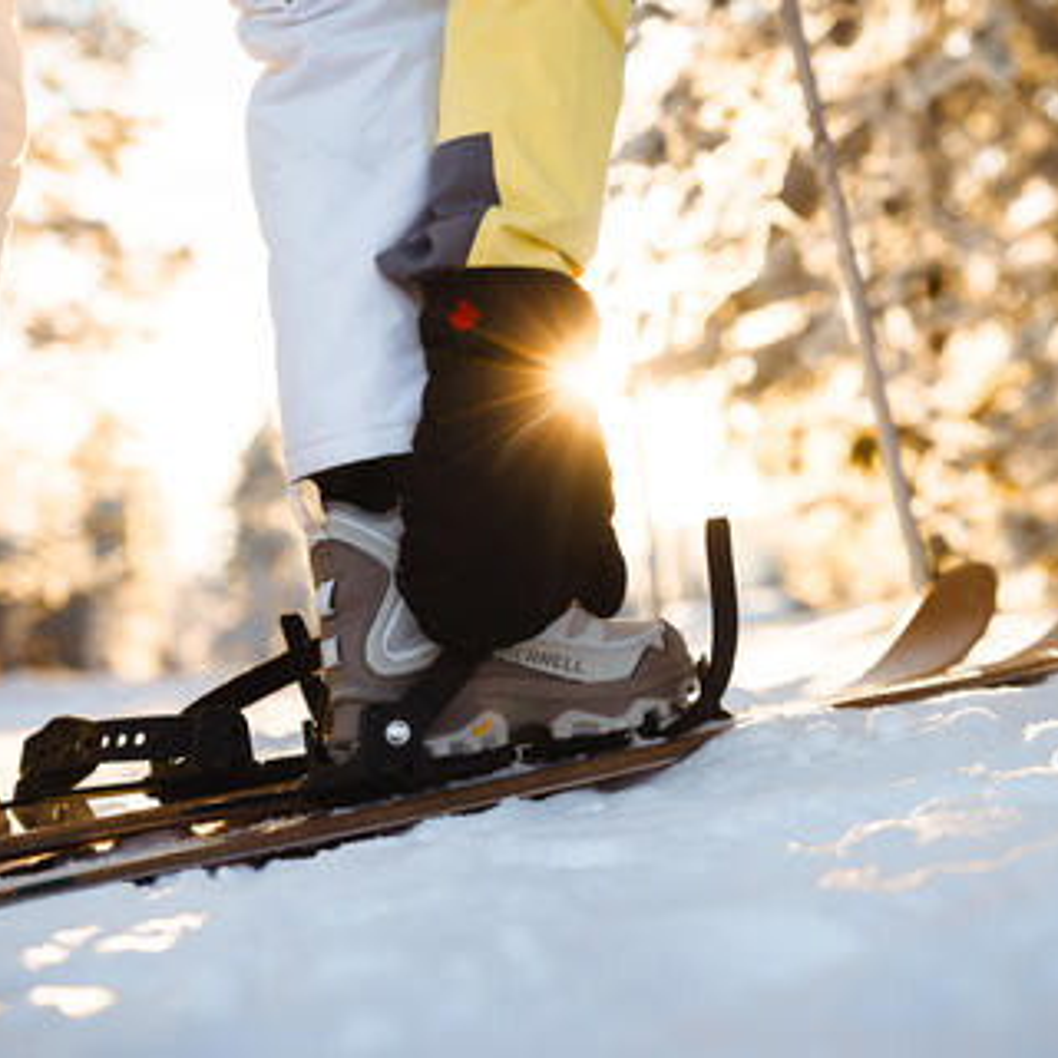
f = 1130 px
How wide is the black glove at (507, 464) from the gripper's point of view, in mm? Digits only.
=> 131
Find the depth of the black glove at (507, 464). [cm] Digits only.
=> 75.4
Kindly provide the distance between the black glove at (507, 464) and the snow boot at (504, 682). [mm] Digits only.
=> 162
